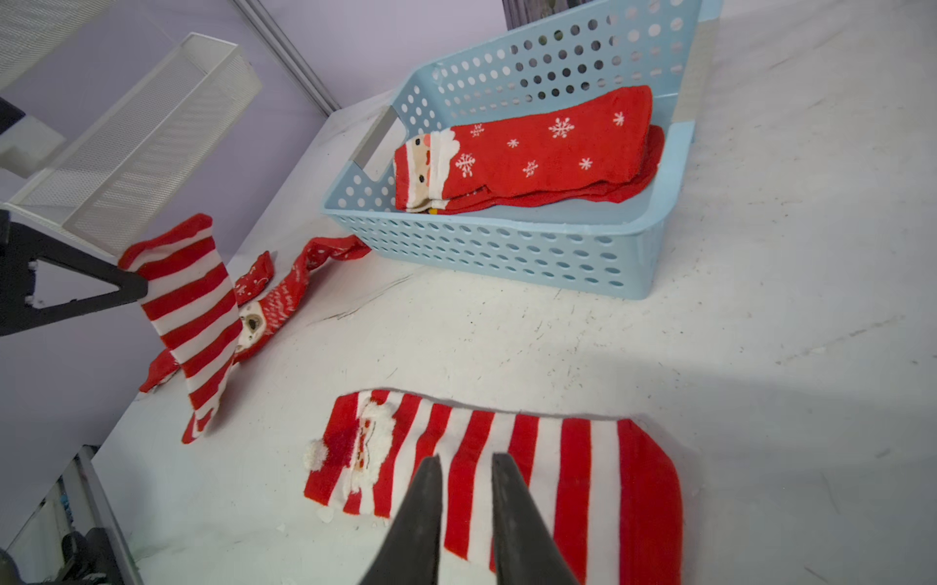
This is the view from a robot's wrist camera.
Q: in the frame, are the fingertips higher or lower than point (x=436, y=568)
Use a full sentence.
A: In the frame, the fingertips appear higher than point (x=436, y=568).
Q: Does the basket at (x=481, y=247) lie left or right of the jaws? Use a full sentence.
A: To bring the tool in line with the basket at (x=481, y=247), nudge it right.
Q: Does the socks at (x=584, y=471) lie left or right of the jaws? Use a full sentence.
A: To bring the tool in line with the socks at (x=584, y=471), nudge it right.
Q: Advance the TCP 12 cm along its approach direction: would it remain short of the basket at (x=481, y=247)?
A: yep
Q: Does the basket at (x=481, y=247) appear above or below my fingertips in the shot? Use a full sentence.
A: In the shot, the basket at (x=481, y=247) is above the fingertips.
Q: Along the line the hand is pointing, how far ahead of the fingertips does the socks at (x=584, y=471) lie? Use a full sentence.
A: The forward distance from the fingertips along the gripper's axis to the socks at (x=584, y=471) is 0.05 m.
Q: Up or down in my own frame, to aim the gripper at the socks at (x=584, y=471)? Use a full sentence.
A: To aim directly at the socks at (x=584, y=471), the end effector must shift, in its own frame, down.
